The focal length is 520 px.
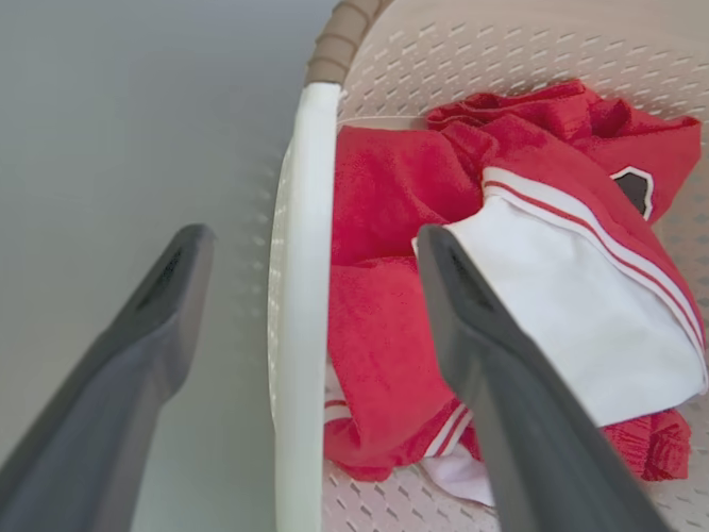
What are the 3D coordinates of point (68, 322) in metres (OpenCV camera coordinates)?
(-0.137, 0.028, 0.238)

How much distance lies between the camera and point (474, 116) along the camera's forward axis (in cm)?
25.7

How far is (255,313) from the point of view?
271mm

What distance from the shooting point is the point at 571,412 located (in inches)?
2.88

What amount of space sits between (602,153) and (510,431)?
0.723ft

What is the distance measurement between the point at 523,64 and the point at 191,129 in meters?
0.160

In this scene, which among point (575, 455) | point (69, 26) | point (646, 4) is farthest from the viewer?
point (69, 26)

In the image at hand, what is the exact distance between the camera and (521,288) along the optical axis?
238 millimetres

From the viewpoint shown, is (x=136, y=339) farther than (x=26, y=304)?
No

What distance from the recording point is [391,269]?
22.4 cm

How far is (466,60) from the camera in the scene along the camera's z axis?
21.8 centimetres

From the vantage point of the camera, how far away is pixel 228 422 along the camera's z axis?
270 millimetres

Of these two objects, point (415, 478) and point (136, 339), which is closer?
point (136, 339)

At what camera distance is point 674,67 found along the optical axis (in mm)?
234

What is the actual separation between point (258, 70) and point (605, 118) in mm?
176

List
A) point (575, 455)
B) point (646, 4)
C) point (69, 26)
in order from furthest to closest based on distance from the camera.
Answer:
point (69, 26)
point (646, 4)
point (575, 455)

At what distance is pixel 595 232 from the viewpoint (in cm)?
23.6

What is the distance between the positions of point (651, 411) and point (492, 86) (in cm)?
16.2

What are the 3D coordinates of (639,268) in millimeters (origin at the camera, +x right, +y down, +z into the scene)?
(124, 1, 242)

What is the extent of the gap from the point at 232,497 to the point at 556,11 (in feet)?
0.874

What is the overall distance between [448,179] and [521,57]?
0.060 meters

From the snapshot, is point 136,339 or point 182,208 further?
point 182,208

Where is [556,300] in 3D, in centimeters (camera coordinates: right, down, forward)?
(8.8, 1.5, 24.2)
